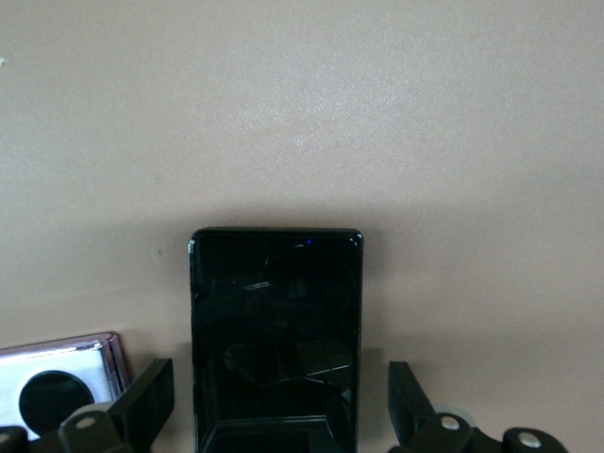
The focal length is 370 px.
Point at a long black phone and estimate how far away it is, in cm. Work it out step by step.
Position in the image: (276, 330)
Opposite edges: (192, 340), (360, 340)
Size in the image = 360 − 192 = 168 px
Actual size ≈ 7.0 cm
Distance from the camera = focal length × actual size / size in the image = 370 × 7.0 / 168 = 15.4 cm
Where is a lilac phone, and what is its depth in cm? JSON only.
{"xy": [61, 382], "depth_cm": 14.9}
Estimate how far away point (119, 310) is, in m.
0.162
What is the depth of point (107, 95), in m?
0.149
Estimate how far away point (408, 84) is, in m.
0.148
